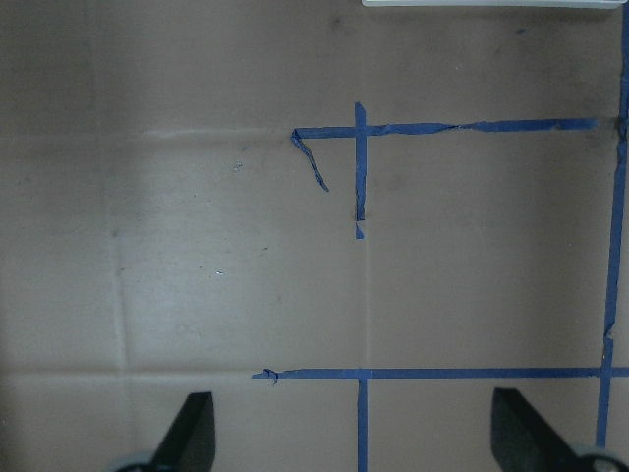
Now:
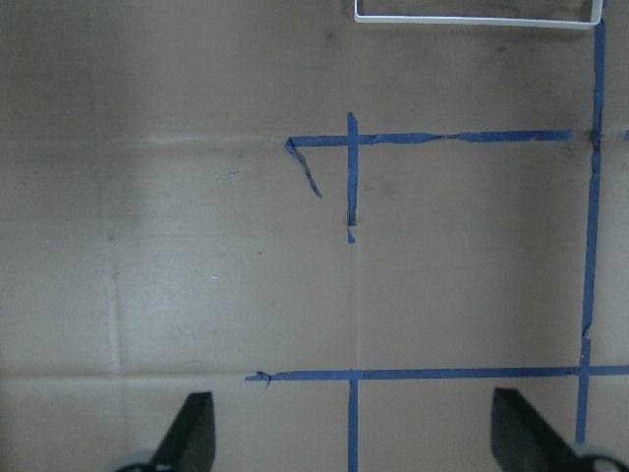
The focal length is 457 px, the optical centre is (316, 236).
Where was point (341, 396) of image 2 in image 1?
[350, 395]
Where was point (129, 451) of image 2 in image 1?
[137, 447]
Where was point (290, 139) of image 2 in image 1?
[295, 130]
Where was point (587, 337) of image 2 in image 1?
[609, 337]
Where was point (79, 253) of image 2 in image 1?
[83, 249]
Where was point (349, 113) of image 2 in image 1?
[357, 103]
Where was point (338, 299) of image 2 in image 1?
[346, 296]
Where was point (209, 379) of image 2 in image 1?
[216, 376]
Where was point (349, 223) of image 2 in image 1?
[357, 218]
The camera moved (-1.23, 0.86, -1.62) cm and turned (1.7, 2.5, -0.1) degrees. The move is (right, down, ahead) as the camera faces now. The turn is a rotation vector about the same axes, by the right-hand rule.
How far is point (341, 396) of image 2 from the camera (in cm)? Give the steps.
In image 1: (350, 395)
Lens distortion: small
Corrected for the turn = (350, 395) rotated by (-1.7, -2.5, 0.1) degrees = (330, 410)
Shift in y = 410 - 396 = 14 px
Pixels from centre = 410 - 236 = 174 px
Depth = (focal length * move down - pixels from centre * move ahead) / shift = (457 * 0.86 - 174 * (-1.62)) / 14 = (393.02 - (-281.88)) / 14 = 674.9 / 14 = 48.2 cm
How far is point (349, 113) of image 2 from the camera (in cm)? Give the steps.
In image 1: (357, 103)
Lens distortion: small
Corrected for the turn = (357, 103) rotated by (-1.7, -2.5, 0.1) degrees = (337, 118)
Shift in x = 337 - 349 = -12 px
Pixels from centre = 337 - 316 = 21 px
Depth = (focal length * move right - pixels from centre * move ahead) / shift = (457 * (-1.23) - 21 * (-1.62)) / (-12) = (-562.11 - (-34.02)) / (-12) = -528.09 / (-12) = 44.0 cm
